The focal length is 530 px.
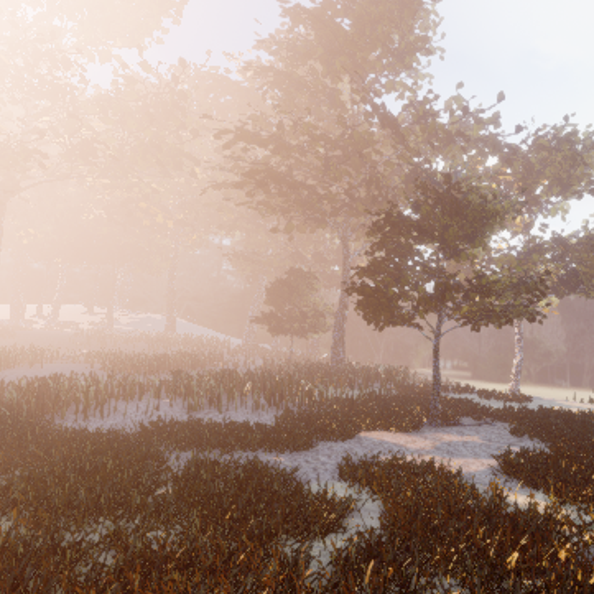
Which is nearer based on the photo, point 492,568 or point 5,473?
point 492,568

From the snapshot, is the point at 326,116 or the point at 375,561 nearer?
the point at 375,561

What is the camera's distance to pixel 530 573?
23.1 feet

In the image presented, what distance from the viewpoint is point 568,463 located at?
1241cm

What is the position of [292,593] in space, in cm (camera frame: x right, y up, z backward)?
(0, -330, -649)

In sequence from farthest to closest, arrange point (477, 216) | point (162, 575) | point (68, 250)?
point (68, 250) → point (477, 216) → point (162, 575)

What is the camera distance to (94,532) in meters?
7.92

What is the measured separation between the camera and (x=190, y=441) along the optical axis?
14.5 metres

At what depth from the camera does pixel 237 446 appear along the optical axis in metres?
14.2

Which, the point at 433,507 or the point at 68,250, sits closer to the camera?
the point at 433,507

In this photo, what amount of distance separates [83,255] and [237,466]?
5605cm

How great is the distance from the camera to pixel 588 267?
32636 mm

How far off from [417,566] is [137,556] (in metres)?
3.42

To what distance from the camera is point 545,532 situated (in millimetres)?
7619

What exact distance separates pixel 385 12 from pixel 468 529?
3066 cm

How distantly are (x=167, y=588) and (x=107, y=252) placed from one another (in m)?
63.4

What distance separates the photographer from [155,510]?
29.4 feet

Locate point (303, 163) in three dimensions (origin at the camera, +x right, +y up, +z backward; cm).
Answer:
(51, 813, -3080)

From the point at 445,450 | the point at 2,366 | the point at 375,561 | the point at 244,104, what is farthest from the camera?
the point at 244,104

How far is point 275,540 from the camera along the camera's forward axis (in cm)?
764

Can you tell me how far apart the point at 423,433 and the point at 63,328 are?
56.1 m

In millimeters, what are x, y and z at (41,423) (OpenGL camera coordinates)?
(-7543, -3628, -17296)

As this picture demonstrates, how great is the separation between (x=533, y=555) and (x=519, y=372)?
35281 millimetres
